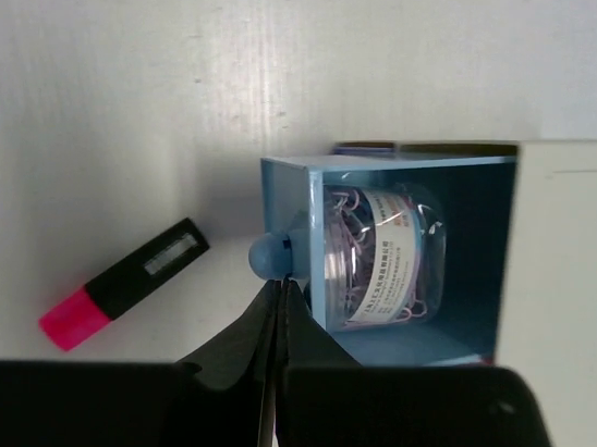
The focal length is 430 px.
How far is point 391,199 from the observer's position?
0.172 meters

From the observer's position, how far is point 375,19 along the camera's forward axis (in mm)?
275

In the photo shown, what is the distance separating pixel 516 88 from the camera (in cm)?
31.4

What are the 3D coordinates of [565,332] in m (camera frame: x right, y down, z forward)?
(0.099, 0.040, 0.154)

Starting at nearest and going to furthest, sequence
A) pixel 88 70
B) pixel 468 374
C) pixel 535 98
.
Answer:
1. pixel 468 374
2. pixel 88 70
3. pixel 535 98

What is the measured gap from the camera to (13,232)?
0.239 meters

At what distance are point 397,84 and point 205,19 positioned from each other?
0.418ft

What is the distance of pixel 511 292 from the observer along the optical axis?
0.470 ft

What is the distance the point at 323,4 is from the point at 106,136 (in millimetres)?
151

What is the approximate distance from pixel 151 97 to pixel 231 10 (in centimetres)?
6.8

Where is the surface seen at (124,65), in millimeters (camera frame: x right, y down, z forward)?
(-97, -88, 240)

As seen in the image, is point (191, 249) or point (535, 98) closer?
point (191, 249)

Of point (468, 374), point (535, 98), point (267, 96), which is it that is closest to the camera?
point (468, 374)

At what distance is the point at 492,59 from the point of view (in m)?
0.304

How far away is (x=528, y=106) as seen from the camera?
32.0cm

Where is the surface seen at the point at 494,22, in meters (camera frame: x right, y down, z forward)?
(0.136, -0.140, 0.299)

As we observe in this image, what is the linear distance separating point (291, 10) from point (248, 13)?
0.086 feet

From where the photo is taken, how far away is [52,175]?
240 mm

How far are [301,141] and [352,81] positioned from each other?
0.169ft

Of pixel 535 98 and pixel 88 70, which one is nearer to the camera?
pixel 88 70

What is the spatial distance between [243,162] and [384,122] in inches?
3.89

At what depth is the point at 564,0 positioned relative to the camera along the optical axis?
1.024 ft

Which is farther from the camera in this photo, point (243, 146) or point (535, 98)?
point (535, 98)
